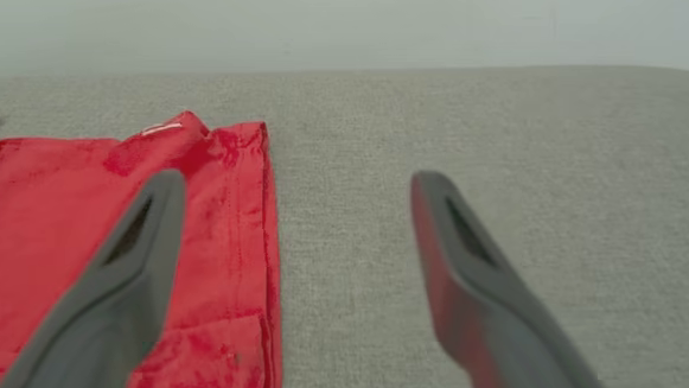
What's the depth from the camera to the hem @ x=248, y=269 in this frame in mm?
266 mm.

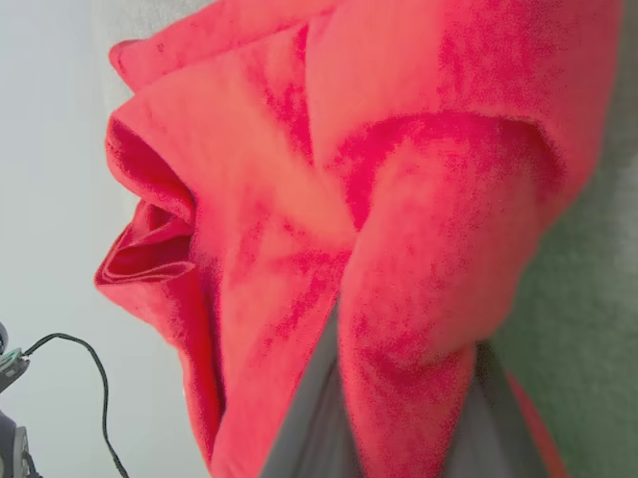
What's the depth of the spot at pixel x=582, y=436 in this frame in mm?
100 mm.

